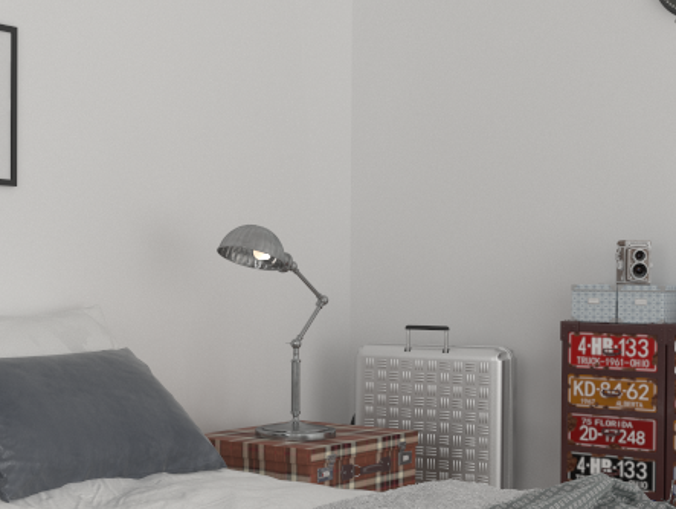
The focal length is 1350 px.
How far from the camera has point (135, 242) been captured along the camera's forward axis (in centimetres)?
456

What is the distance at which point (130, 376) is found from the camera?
3.74 m

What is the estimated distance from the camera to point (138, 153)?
4.57m

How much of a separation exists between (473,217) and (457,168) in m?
0.21

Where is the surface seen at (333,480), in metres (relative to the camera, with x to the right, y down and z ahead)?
(-0.02, 0.72, 4.29)

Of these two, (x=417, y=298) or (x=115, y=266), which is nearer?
(x=115, y=266)

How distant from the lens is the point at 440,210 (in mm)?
5423

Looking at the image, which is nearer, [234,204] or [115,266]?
[115,266]

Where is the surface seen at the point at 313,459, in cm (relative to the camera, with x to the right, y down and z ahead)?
(-8, 63, 419)

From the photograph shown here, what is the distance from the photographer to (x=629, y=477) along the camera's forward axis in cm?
467

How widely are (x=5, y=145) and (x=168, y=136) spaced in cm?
77

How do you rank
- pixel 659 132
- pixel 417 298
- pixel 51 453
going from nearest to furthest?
pixel 51 453
pixel 659 132
pixel 417 298

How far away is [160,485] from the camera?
11.5 ft

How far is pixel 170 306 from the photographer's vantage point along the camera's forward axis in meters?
4.71

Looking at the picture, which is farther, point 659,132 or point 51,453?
point 659,132

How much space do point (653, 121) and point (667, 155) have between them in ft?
0.43

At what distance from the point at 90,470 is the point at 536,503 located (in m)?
1.12

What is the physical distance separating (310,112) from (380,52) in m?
0.42

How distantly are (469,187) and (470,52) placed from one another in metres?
0.52

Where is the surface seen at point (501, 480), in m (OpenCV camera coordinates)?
(0.60, 0.83, 5.00)

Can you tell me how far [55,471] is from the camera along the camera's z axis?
3.29 meters

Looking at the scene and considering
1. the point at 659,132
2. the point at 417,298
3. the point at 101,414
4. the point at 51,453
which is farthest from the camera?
the point at 417,298

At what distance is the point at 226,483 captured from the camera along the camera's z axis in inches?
131
